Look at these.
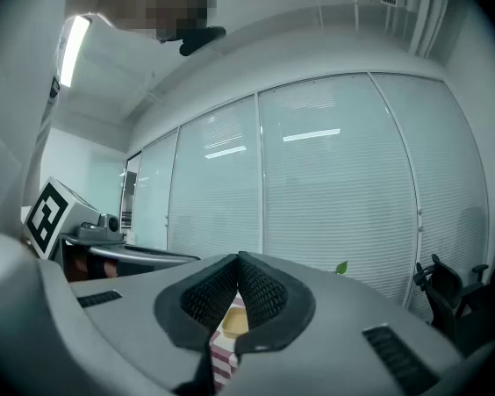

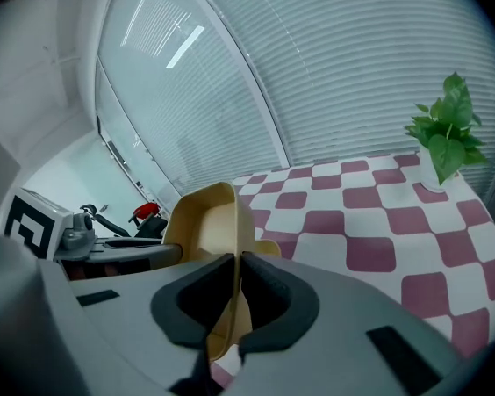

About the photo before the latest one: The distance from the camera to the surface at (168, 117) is 1649 mm.
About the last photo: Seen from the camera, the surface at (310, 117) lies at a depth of 371 mm.
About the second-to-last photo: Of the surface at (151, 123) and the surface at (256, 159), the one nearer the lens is the surface at (256, 159).
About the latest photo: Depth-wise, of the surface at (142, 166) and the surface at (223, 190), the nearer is the surface at (223, 190).
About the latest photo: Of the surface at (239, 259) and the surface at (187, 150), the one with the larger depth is the surface at (187, 150).
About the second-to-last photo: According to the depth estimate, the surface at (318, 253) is 764 mm from the camera.
